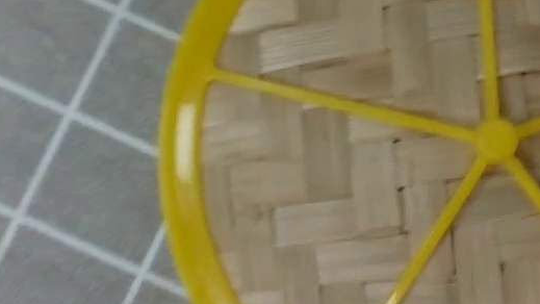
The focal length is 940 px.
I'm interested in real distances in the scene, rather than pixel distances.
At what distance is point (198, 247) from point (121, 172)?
0.047m

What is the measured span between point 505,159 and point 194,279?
0.110 meters

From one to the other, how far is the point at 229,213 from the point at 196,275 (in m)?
0.023

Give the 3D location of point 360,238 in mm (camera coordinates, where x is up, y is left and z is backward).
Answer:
(-28, -29, -304)

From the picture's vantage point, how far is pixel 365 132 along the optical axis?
1.000ft

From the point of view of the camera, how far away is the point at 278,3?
1.057 feet

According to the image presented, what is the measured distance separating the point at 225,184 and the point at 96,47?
0.077 m

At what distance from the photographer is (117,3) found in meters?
0.356

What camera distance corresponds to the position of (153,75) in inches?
13.79

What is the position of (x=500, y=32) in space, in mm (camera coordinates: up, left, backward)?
(39, -74, -298)

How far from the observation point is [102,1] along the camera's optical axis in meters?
0.357

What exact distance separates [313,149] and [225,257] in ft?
0.152

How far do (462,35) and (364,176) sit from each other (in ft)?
0.183

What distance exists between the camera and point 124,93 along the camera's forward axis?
35.1 centimetres

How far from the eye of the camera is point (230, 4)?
1.073ft

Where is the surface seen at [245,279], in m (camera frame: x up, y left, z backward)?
(-0.042, 0.008, -0.316)

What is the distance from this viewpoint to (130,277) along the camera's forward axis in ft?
1.129

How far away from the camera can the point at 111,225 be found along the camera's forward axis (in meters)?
0.347
